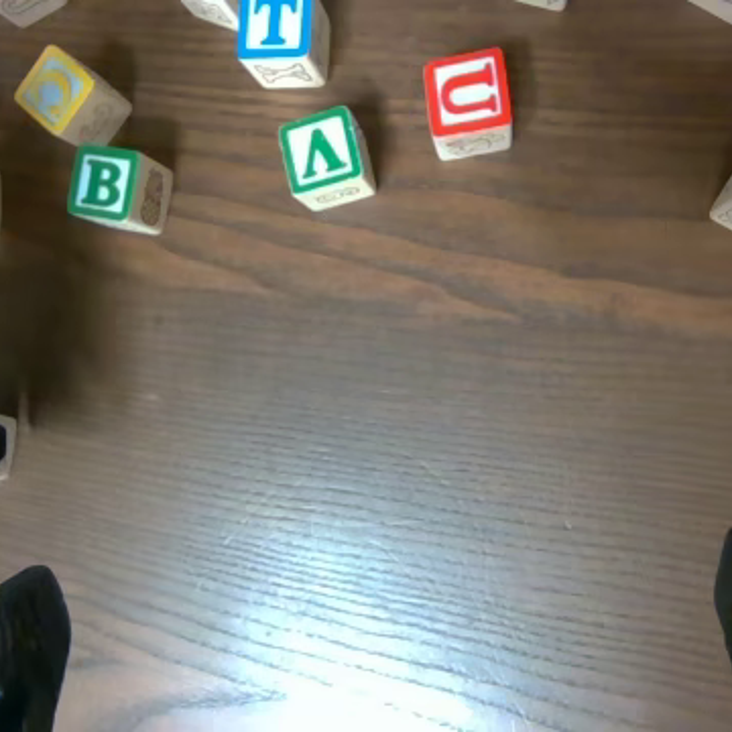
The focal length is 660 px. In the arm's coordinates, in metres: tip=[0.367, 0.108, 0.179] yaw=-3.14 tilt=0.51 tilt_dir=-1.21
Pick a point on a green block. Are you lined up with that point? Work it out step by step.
Green block: at (320, 139)
Spot straight below the gripper: (456, 465)
Gap right in the picture ~ -0.051 m
Gap up in the picture ~ 0.129 m
Picture right, in the arm's axes = (cos(yaw), sin(yaw)) = (cos(-3.14), sin(-3.14)) = (-1.000, -0.002)
Picture up, in the arm's axes = (-sin(yaw), cos(yaw)) = (0.002, -1.000)
Move = gap right * picture right + gap up * picture up = -0.051 * (-1.000, -0.002) + 0.129 * (0.002, -1.000) = (0.051, -0.129) m
Goal = tip + move = (0.367, 0.108) + (0.051, -0.129) = (0.418, -0.021) m
Length of the move = sqrt(0.051**2 + (-0.129)**2) = 0.139 m
Lined up (within 0.02 m)? 0.139 >= 0.02, so no
